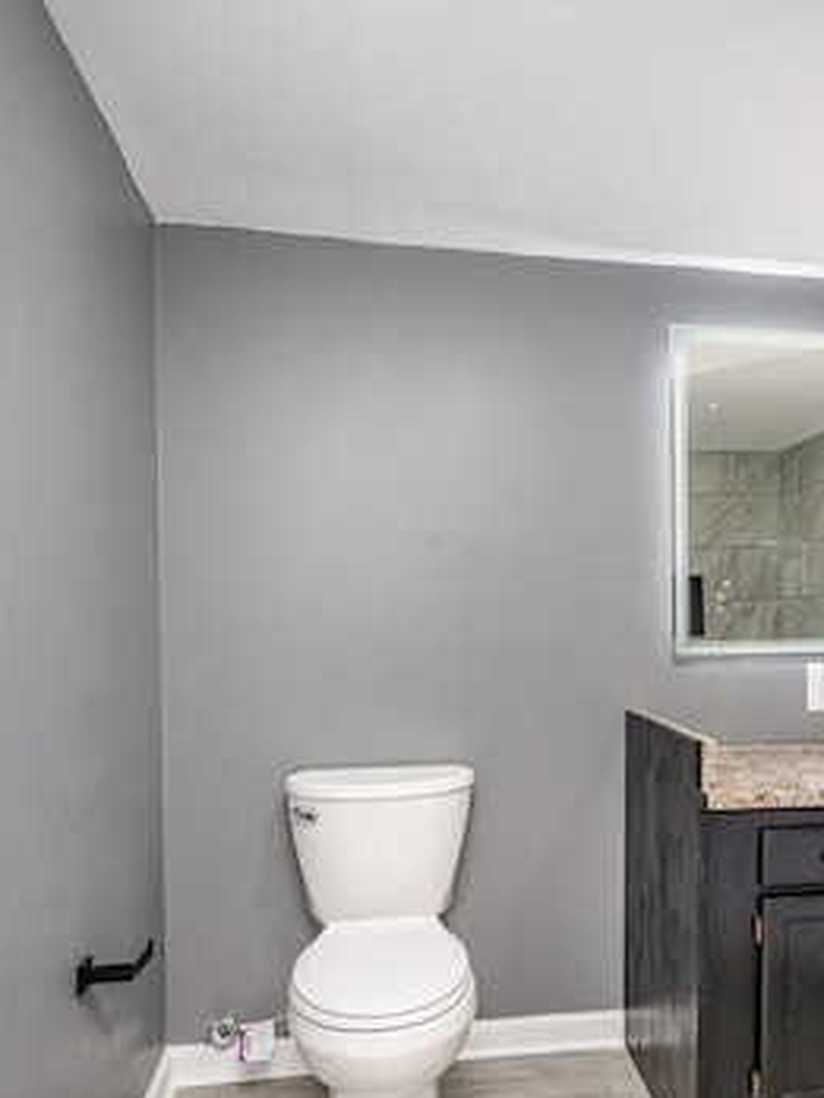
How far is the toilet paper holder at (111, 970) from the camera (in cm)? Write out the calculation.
Edges: (74, 978), (154, 957)
Physical size ≈ 15.3 cm
Size in the image = √((154 - 74)² + (978 - 957)²) = 83 px
Focal length ≈ 800 px
Distance from the camera = focal length · physical size / size in the image = 800 · 15.3 / 83 = 147.5 cm
